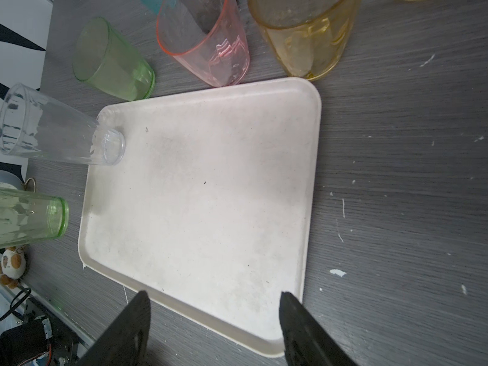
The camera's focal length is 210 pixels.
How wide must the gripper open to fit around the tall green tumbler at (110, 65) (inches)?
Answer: 3.0
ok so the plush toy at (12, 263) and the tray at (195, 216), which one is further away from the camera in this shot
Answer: plush toy
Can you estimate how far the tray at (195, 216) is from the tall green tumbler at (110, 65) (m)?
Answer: 0.213
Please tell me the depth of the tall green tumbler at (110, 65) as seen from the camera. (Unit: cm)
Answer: 26.5
